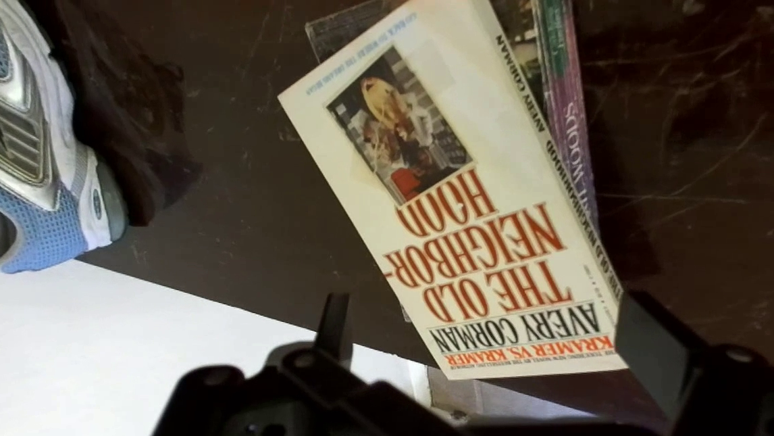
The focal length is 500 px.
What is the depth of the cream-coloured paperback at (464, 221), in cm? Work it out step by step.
True size ≈ 17.4 cm
Opposite edges: (372, 25), (538, 376)
Apparent size = √((538 - 372)² + (376 - 25)²) = 388 px
Depth = focal length × true size / apparent size = 500 × 17.4 / 388 = 22.4 cm
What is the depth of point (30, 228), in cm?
39.8
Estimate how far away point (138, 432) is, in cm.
74.5
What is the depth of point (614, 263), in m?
0.247
